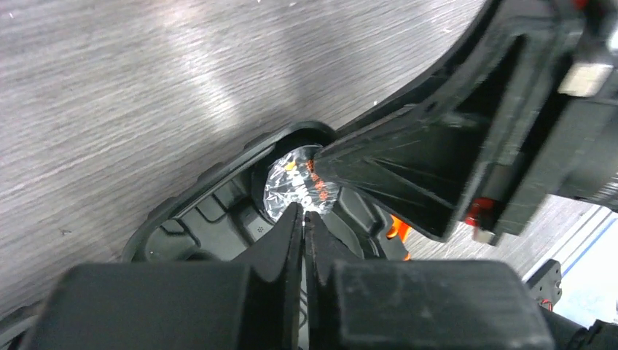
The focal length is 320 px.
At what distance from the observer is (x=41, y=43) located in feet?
0.47

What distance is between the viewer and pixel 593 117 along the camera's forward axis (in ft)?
0.29

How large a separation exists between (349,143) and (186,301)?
134 mm

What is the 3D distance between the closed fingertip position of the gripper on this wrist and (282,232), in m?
0.04

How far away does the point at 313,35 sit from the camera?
0.20 m

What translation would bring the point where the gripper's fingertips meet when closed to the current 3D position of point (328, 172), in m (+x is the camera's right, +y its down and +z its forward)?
(0.014, -0.020, 0.027)

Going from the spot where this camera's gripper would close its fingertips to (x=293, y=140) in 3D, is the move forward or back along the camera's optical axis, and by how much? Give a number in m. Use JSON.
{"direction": "forward", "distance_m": 0.030}

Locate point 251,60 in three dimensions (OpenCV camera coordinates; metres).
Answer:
(-0.034, -0.070, 0.189)

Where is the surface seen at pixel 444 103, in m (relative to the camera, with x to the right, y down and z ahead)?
(0.049, -0.026, 0.113)

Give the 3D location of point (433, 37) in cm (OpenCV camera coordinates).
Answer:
(10.2, -11.3, 25.6)

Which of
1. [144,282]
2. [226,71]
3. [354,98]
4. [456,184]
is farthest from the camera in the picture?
[354,98]

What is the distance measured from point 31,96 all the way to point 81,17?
4.3 centimetres

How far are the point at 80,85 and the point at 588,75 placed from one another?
197 millimetres

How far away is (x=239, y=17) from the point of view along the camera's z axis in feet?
0.59

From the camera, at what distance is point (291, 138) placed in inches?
7.03

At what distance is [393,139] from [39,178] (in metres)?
0.17

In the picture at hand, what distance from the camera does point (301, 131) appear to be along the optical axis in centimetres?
17.9

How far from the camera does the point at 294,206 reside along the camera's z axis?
141mm

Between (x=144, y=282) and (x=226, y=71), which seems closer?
(x=144, y=282)

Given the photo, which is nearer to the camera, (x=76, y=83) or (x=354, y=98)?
(x=76, y=83)

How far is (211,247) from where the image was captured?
7.46 inches

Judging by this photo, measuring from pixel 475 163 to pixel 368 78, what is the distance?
0.436ft

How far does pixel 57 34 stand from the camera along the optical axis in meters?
0.14

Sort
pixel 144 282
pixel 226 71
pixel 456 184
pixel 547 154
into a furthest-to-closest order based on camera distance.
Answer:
pixel 226 71 → pixel 456 184 → pixel 547 154 → pixel 144 282

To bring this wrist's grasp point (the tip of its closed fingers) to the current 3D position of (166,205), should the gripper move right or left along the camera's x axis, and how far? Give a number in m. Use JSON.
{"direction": "left", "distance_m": 0.068}

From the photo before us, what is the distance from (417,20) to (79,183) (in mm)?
252

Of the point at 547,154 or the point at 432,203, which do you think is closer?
the point at 547,154
